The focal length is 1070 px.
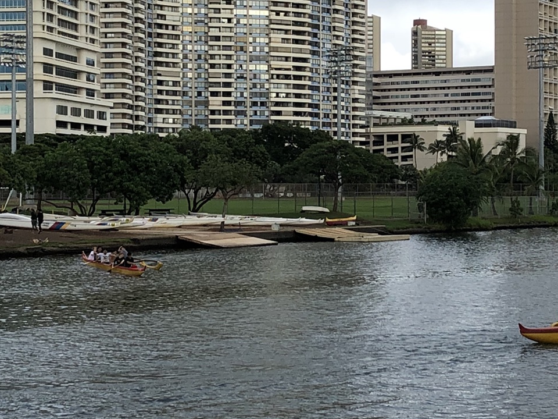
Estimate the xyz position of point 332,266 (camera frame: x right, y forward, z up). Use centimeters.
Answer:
(346, 6973, -367)

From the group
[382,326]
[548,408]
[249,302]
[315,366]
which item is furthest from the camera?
[249,302]

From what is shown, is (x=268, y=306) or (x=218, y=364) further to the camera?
(x=268, y=306)

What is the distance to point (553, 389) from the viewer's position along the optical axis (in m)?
29.3

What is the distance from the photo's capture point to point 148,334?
40151 mm

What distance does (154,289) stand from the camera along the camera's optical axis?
2216 inches

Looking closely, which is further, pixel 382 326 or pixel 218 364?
pixel 382 326

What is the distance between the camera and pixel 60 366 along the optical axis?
3386 cm

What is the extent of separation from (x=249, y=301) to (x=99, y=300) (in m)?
7.06

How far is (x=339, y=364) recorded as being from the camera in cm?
3340

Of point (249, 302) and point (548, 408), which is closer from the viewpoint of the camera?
point (548, 408)

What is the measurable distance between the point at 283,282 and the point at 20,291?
1359 cm

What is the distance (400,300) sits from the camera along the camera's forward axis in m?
50.0

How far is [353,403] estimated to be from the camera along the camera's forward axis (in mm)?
27590

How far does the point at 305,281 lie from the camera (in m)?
59.1

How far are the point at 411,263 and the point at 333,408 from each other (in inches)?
1736

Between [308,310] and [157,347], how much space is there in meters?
10.9

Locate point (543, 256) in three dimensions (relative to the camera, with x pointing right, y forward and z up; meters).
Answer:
(19.06, 76.33, -3.40)

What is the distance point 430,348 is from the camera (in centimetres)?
3624

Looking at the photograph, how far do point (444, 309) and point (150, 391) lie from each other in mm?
20321

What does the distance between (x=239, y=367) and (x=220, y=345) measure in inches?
177

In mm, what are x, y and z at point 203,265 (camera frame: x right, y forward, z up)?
(-4866, 70621, -3623)

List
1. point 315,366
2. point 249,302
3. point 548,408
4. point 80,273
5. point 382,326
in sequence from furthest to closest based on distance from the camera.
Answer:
1. point 80,273
2. point 249,302
3. point 382,326
4. point 315,366
5. point 548,408
